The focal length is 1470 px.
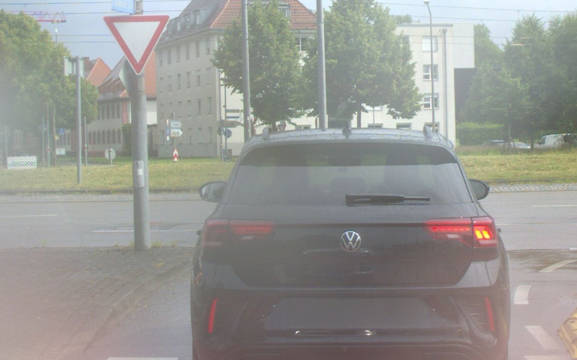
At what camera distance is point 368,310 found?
753cm

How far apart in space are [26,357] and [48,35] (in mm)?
8372

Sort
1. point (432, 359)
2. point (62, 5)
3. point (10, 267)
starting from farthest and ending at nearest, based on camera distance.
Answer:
point (62, 5) → point (10, 267) → point (432, 359)

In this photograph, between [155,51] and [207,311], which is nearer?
[207,311]

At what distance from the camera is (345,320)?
749cm

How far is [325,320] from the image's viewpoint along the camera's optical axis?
7.61m

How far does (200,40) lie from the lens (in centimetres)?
1806

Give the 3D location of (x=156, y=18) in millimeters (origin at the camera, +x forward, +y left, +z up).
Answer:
(18081, 1627, 1987)

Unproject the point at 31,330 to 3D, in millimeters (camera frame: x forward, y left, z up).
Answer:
(10983, 1918, -1117)

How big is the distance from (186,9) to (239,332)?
10.8 m

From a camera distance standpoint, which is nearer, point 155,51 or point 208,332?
point 208,332

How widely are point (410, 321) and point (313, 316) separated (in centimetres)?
51

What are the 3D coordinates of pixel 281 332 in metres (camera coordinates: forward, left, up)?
(7.59, 0.04, -0.78)

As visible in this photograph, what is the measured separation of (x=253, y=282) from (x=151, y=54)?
35.1 ft

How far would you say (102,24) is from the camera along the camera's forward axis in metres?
18.0

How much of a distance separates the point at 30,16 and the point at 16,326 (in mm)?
7547

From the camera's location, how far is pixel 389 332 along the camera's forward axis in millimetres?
7521

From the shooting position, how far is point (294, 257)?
7.59 metres

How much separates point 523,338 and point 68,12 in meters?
11.5

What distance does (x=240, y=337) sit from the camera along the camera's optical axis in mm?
7627

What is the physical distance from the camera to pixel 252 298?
763 cm

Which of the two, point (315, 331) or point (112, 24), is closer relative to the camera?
point (315, 331)

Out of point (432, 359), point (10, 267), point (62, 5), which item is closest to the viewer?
point (432, 359)
